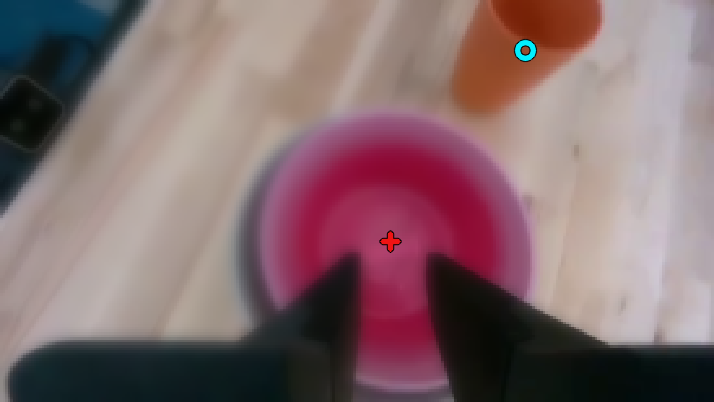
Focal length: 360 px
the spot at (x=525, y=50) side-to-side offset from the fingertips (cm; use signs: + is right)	9.2
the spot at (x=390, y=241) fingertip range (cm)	14.7
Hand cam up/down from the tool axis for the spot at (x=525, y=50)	up
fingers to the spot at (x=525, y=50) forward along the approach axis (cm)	14.7
